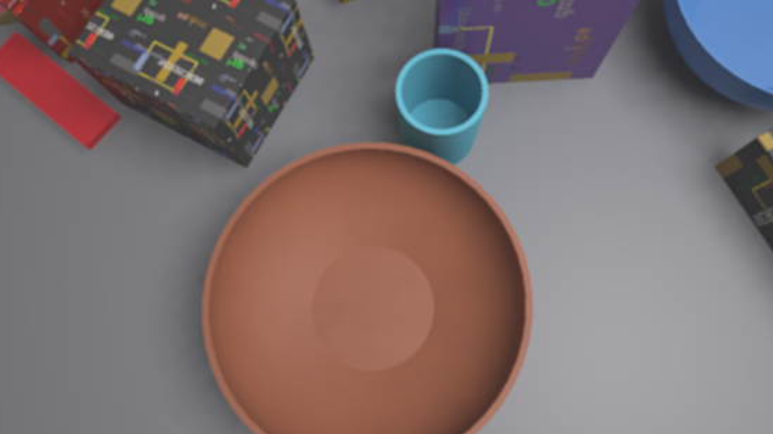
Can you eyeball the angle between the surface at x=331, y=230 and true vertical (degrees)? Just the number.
63
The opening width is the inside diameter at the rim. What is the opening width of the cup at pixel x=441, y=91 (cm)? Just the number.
5.1
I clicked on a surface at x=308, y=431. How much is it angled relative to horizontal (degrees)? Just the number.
50
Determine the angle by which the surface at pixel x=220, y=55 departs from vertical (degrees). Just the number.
90
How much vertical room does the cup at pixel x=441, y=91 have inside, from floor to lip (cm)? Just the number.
7.2
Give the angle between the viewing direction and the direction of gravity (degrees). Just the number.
13
